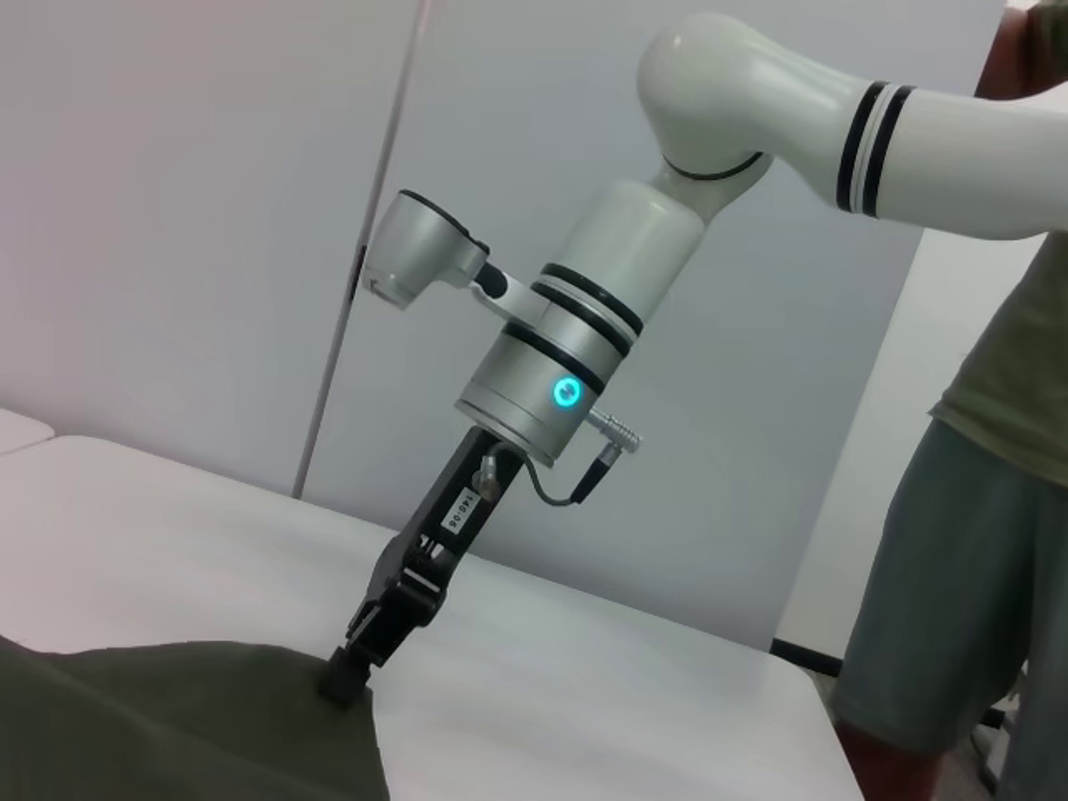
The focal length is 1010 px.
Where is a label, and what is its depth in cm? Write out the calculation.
Position in the image: (464, 504)
Endpoints: (448, 530), (473, 493)
Span in the image = sqrt((473 - 448)^2 + (530 - 493)^2) = 45 px
Actual span: about 2.1 cm
Depth = focal length * actual span / span in the image = 1010 * 2.1 / 45 = 47.1 cm
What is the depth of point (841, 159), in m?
0.435
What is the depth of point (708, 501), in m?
0.773
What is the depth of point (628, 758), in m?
0.542
